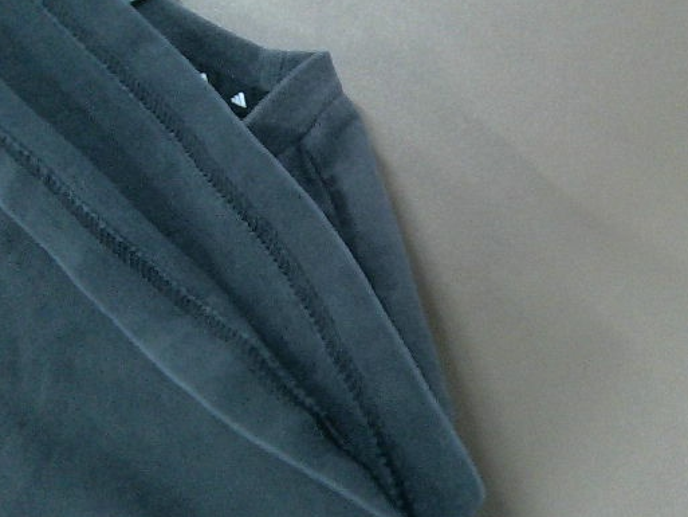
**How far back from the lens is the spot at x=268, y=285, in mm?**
196 millimeters

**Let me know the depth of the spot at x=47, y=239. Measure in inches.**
8.3 inches

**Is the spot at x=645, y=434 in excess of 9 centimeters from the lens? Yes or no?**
yes

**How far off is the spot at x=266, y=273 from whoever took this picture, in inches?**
7.7 inches

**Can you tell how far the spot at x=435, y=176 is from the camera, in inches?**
8.1 inches

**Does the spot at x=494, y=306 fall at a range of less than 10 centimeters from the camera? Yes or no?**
no

